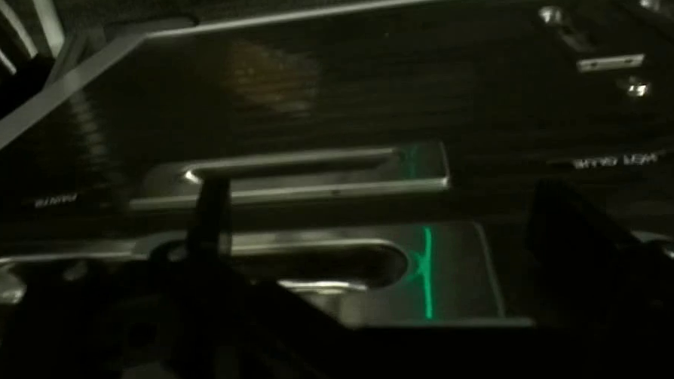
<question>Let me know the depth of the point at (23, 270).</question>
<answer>About 213 millimeters</answer>
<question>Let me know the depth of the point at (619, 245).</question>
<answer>About 132 millimeters</answer>
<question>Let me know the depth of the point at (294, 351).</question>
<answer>About 80 millimeters</answer>
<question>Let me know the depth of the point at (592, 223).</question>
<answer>About 139 millimeters</answer>
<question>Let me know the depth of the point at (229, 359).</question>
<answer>About 95 millimeters</answer>
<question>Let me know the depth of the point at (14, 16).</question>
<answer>About 1044 millimeters</answer>
